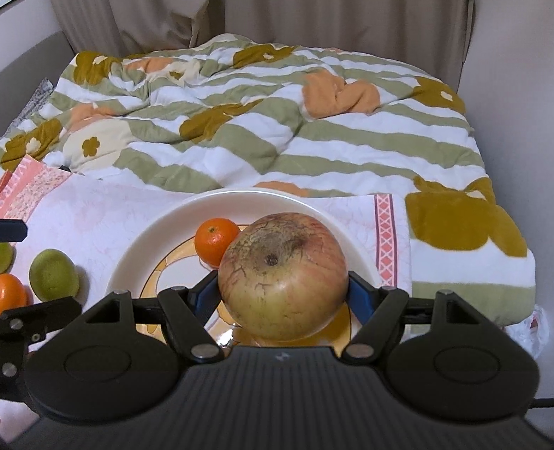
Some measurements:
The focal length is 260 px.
Operator: The spot at pixel (x=425, y=286) — depth (cm)? Reply in plain English.
Robot: Approximately 30.9 centimeters.
Operator: Distance between the spot at pixel (x=322, y=10) and the spot at pixel (x=316, y=376) please
Give it in cm. Reply in plain English.
Robot: Approximately 126.3 centimeters.
Operator: The spot at pixel (x=397, y=215) is it farther from camera than the spot at pixel (x=368, y=33)?
Robot: no
Operator: What's the z-distance of the spot at pixel (x=316, y=376) from the camera (cm)? Reply in plain English.
Robot: I'd say 5.0 centimeters.
Operator: Is the spot at pixel (x=249, y=109) at less than 100 centimeters from the camera?
Robot: yes
Operator: Let me check the distance from the spot at pixel (x=157, y=26) to the spot at pixel (x=425, y=286). Give it in cm. Reply in plain English.
Robot: approx 144.0 centimeters
